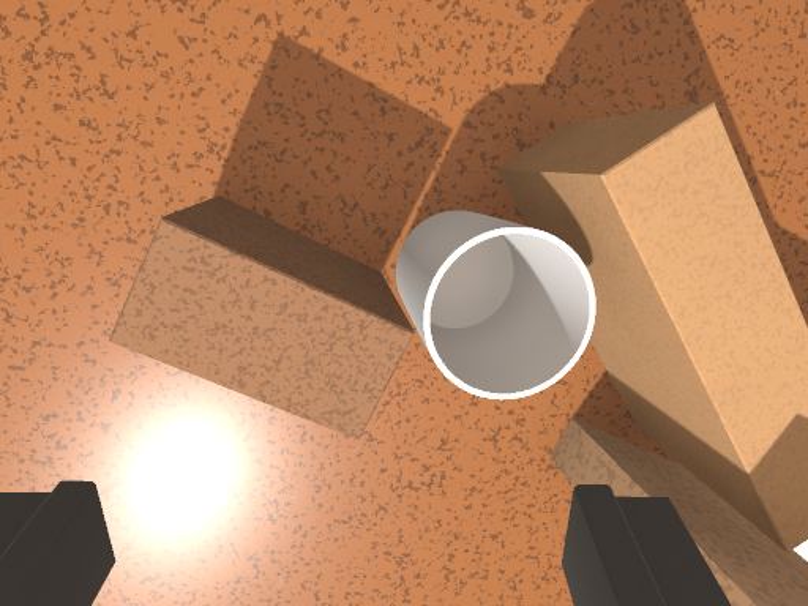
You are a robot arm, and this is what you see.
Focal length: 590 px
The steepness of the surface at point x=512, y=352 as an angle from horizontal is 89 deg.
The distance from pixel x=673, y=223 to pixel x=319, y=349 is 0.13 meters.
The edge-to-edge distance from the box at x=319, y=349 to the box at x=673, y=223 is 0.08 meters.
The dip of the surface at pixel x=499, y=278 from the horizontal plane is 0 deg.
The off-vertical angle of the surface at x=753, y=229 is 90 deg.
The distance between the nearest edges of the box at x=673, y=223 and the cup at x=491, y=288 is 0.01 meters.
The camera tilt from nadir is 16 deg.
